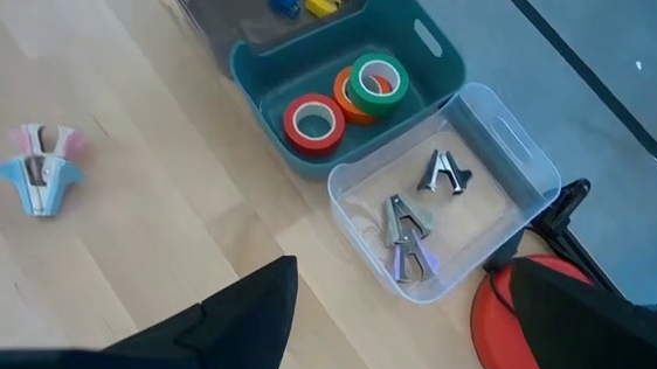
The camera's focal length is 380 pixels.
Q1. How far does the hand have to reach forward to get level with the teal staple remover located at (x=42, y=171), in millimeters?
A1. 229

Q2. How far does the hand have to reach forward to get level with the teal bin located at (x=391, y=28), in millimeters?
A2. 373

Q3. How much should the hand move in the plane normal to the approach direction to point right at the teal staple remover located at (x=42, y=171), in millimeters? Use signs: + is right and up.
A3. [-304, -30]

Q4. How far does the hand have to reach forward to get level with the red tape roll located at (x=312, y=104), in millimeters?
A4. 310

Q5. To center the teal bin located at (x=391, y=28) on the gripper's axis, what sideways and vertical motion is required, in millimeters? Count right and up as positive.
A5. [10, 96]

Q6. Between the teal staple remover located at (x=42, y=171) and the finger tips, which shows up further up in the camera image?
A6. the teal staple remover located at (x=42, y=171)

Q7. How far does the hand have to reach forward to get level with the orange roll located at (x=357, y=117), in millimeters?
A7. 321

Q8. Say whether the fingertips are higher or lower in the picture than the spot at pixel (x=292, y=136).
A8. lower

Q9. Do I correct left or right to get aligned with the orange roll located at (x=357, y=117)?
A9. left

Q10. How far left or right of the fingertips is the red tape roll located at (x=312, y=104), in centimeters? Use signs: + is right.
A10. -7.3

